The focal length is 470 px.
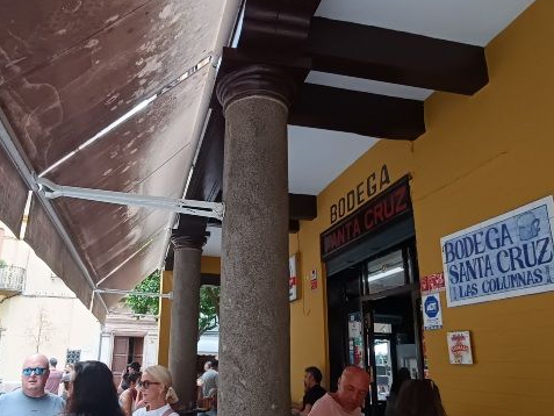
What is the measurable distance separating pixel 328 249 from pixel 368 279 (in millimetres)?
699

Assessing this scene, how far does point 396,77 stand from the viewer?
12.7 feet

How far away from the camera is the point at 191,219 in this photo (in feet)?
21.8

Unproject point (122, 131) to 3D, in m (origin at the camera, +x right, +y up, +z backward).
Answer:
(-1.28, 0.62, -3.80)

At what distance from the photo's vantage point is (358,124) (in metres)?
4.57

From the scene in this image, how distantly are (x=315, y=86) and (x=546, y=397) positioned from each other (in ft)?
9.75

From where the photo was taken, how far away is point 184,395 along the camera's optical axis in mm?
6648

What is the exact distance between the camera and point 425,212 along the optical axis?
179 inches

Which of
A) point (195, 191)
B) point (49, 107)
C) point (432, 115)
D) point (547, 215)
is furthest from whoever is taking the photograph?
point (195, 191)

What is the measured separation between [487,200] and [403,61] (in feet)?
4.08

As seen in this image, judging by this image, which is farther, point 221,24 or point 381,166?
point 381,166

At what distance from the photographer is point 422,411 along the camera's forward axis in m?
2.32

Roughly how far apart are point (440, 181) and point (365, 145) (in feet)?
4.70

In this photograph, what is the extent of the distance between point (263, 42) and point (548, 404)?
9.74ft

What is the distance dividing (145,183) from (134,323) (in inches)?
753

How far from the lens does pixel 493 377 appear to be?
11.9 feet

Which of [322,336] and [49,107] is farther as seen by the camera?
[322,336]

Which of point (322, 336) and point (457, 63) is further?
point (322, 336)

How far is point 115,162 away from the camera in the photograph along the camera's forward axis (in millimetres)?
4192

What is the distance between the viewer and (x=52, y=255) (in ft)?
14.5

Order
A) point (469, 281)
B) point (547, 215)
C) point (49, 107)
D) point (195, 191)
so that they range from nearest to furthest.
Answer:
1. point (49, 107)
2. point (547, 215)
3. point (469, 281)
4. point (195, 191)

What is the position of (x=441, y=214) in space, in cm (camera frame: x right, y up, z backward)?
(142, -7, -433)

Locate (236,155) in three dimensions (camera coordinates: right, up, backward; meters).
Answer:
(-0.28, 0.35, -3.15)
